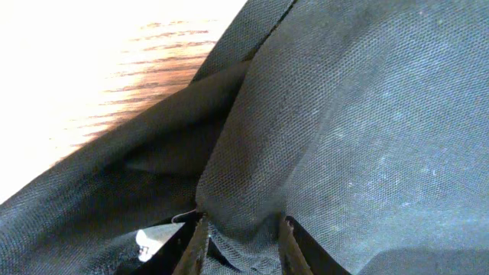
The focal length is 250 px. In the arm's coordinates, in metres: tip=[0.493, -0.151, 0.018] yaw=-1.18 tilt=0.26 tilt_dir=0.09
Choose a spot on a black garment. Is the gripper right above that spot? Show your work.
Black garment: pixel (348, 150)
Going straight down, the gripper lands at: (243, 225)
Gap right in the picture: about 0.039 m
Gap up in the picture: about 0.030 m
Picture right, in the arm's axes = (cos(yaw), sin(yaw)) = (cos(-1.18), sin(-1.18)) = (0.381, -0.925)
Picture up, in the arm's axes = (-sin(yaw), cos(yaw)) = (0.925, 0.381)
Move = gap right * picture right + gap up * picture up = 0.039 * (0.381, -0.925) + 0.030 * (0.925, 0.381) = (0.043, -0.025) m
Target = tip + move = (0.493, -0.151) + (0.043, -0.025) = (0.536, -0.176) m
Distance to move = sqrt(0.043^2 + (-0.025)^2) = 0.050 m
Lined up (within 0.02 m)? 0.050 >= 0.02, so no
